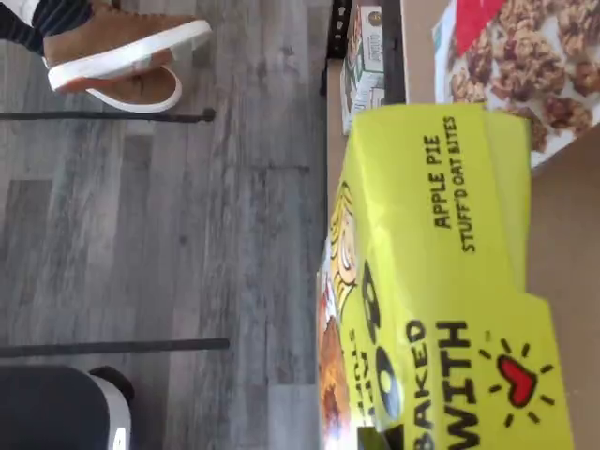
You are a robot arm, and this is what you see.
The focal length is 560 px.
How much more remote from the camera is the spot at (183, 93) than the spot at (259, 310)?
(a) 78 millimeters
(b) 160 millimeters
b
What's the z-distance of the spot at (142, 120) from the camera?
(a) 1164 millimeters
(b) 2406 millimeters
a
Along the viewing direction, how far away is the spot at (169, 400)?
(a) 511 millimeters
(b) 969 millimeters
b
How far is the spot at (259, 310) located from the spot at (274, 69)?
(a) 530 millimeters
(b) 326 millimeters
a
Between the spot at (142, 120) and the spot at (169, 400), what's the distance?
(a) 1902 millimeters
(b) 562 millimeters
(c) 1034 millimeters
b
Can you measure the spot at (217, 222) to the spot at (183, 93)?
(a) 459 millimeters
(b) 201 millimeters
(c) 133 millimeters
(d) 304 millimeters
d
How far off is the spot at (217, 222) from whoever took this picture?
(a) 5265 millimeters
(b) 1089 millimeters
(c) 2395 millimeters
(d) 11575 millimeters
b
Compute the depth of the spot at (315, 80) in camera coordinates.
(a) 2411 millimeters
(b) 1216 millimeters
(c) 1712 millimeters
b
